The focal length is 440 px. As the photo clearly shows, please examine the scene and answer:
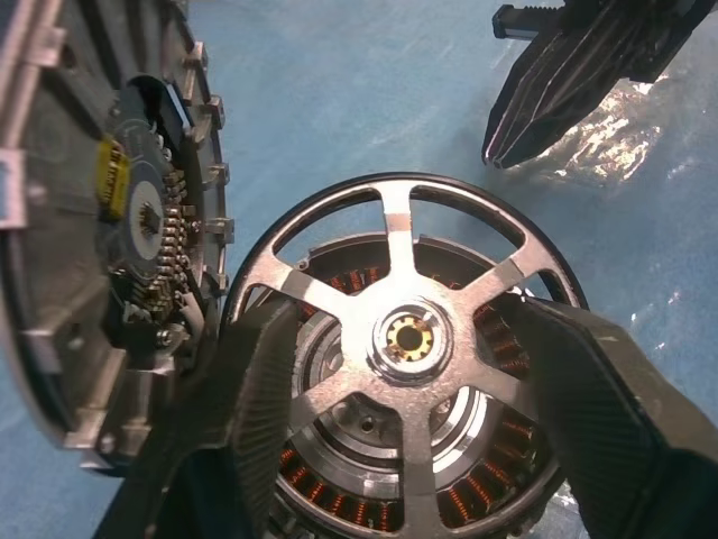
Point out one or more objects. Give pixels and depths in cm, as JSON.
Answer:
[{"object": "spoked rotor", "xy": [408, 338], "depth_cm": 9.6}]

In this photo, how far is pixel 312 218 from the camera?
4.63 inches

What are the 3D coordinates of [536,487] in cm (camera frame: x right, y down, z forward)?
(3.7, 4.5, 9.1)

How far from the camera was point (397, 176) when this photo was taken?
0.114m

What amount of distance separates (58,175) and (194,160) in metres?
0.052

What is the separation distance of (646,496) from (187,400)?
6.9 centimetres

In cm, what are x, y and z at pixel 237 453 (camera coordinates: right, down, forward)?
(-1.7, 2.6, 6.2)

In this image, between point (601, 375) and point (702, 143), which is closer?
point (601, 375)

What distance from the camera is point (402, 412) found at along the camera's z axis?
9.3 centimetres

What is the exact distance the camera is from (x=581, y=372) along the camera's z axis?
72 mm

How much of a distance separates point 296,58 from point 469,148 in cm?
13.8

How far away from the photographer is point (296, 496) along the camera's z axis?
0.305ft

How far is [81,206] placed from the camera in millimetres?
63

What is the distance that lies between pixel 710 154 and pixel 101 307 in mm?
235

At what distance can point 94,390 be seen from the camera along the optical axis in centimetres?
6.4

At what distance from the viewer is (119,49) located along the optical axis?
73 millimetres

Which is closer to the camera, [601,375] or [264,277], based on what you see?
[601,375]

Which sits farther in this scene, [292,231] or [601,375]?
[292,231]
